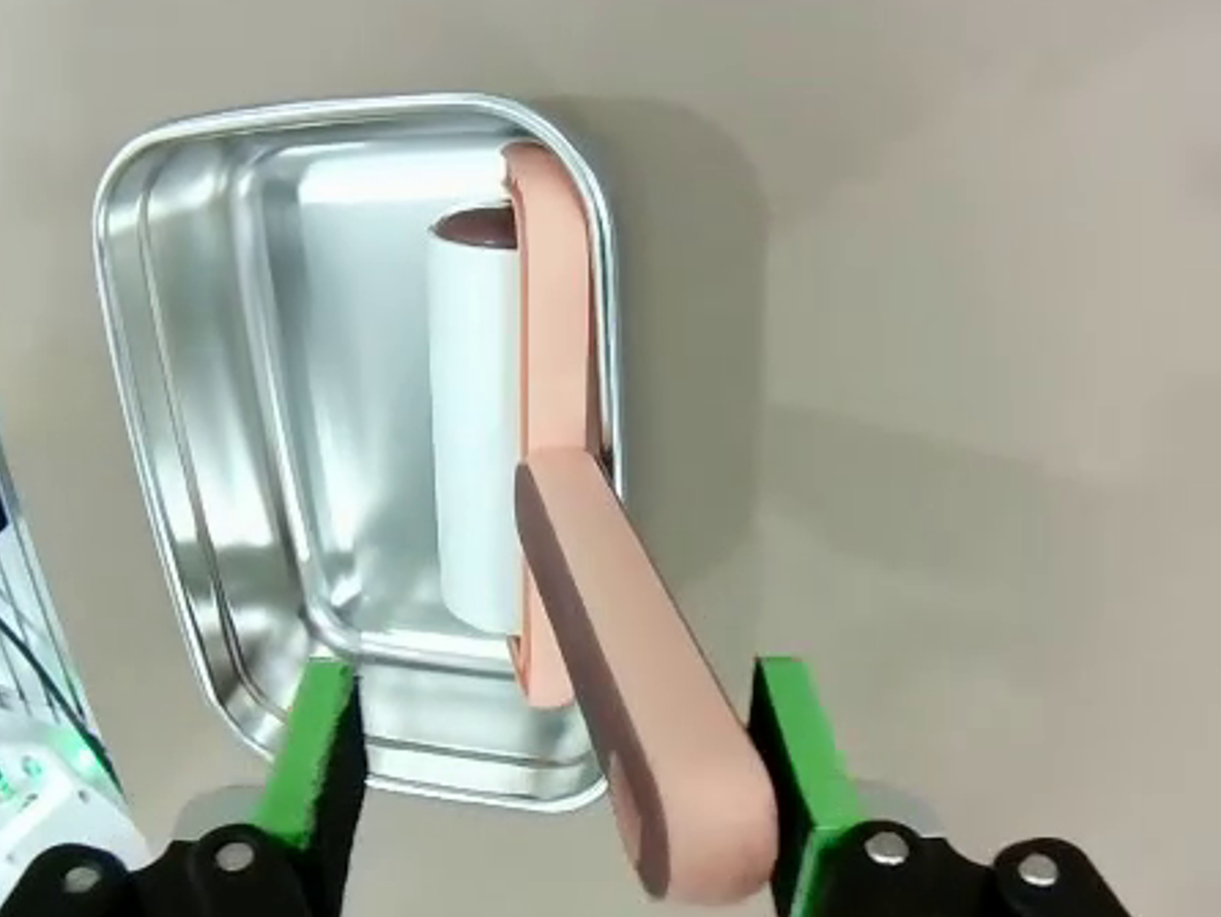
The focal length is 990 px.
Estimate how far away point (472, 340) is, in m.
0.221
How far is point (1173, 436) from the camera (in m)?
0.235
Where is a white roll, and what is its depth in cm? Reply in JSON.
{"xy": [472, 250], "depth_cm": 21.4}
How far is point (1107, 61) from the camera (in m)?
0.202
